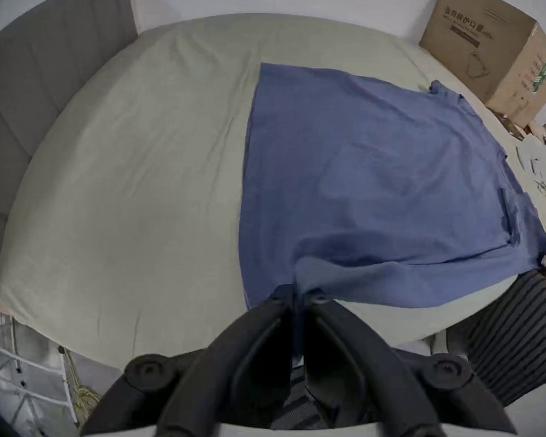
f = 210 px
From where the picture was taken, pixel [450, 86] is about 0.441 m away.
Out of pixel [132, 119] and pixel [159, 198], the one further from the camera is pixel [132, 119].
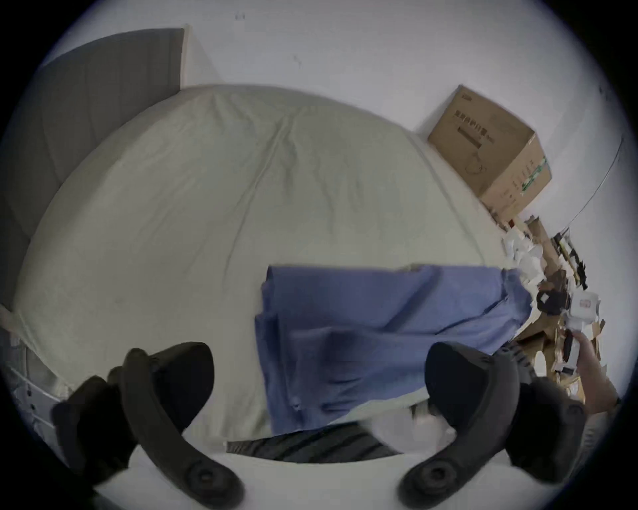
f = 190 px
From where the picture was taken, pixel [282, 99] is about 0.532 m away.
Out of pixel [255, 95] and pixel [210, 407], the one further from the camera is pixel [255, 95].
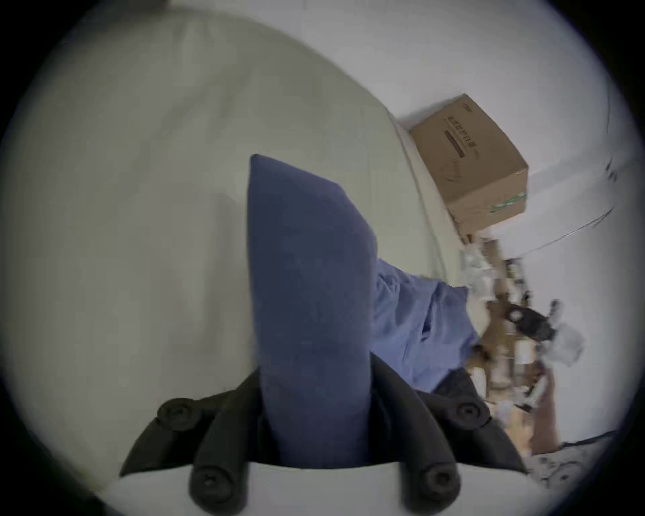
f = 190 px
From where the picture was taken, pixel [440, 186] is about 0.798 m away.
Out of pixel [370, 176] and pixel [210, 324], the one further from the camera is pixel [370, 176].
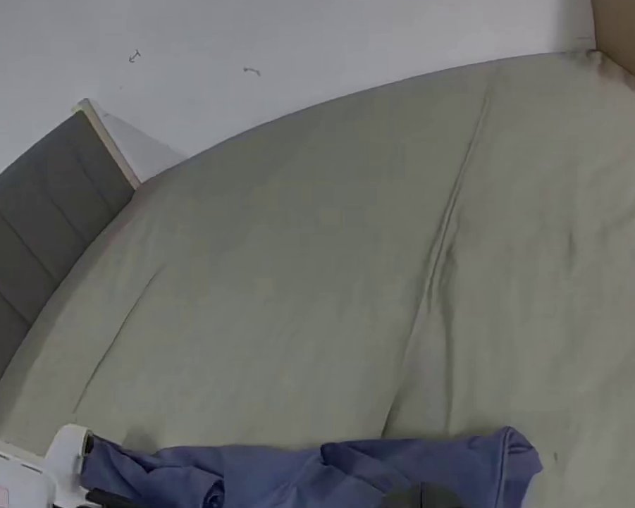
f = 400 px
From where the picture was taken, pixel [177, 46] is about 1.080 m away.
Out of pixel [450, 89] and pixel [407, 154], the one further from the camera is pixel [450, 89].
